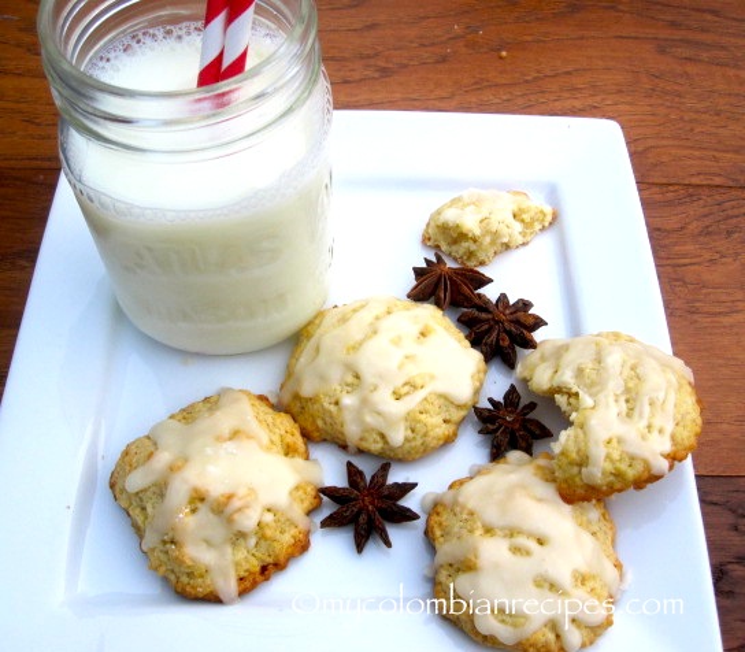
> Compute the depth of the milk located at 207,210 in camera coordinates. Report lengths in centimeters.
34.6 cm
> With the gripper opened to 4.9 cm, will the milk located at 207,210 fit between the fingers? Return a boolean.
False
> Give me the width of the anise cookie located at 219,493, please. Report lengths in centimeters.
5.6 cm
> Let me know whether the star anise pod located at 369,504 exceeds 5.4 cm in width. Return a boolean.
False
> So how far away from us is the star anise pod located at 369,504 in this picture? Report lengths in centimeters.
36.6 cm
